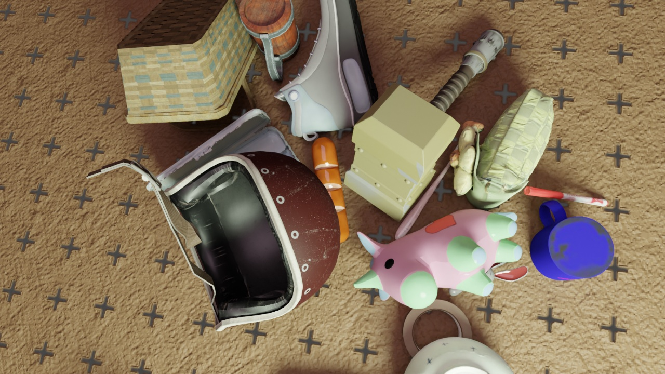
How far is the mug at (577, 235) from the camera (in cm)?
65.1
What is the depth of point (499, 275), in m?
0.66
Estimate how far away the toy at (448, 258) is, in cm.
65.9
